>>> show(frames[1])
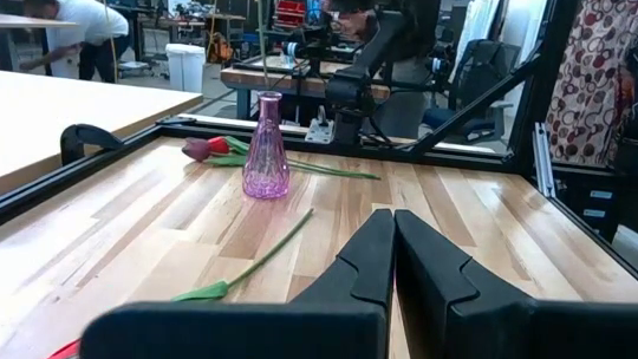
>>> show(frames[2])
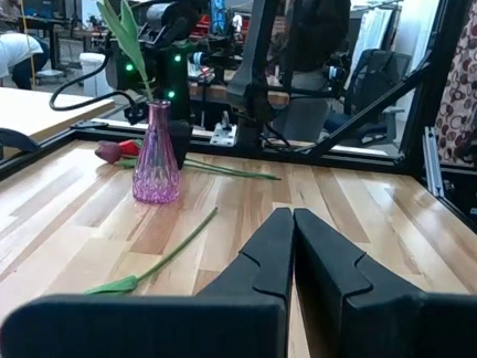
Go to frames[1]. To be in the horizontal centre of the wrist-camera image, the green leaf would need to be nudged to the right.
